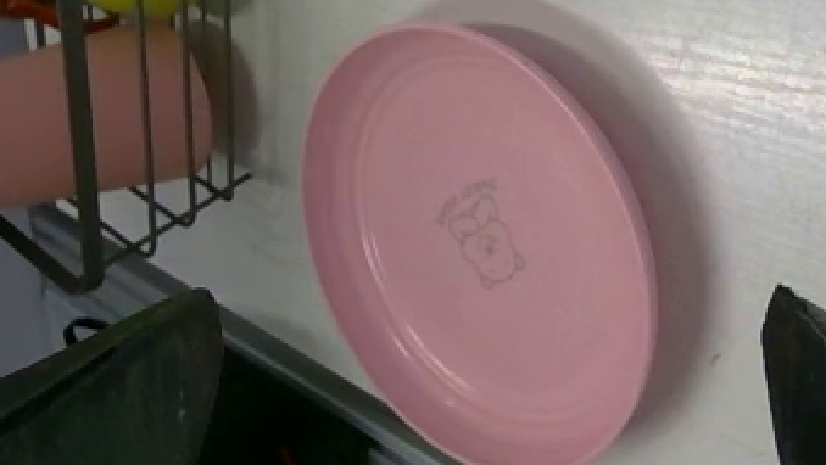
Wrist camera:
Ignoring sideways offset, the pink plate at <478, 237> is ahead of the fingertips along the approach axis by 0.173 m.
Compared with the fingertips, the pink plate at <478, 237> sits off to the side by 0.015 m to the left.
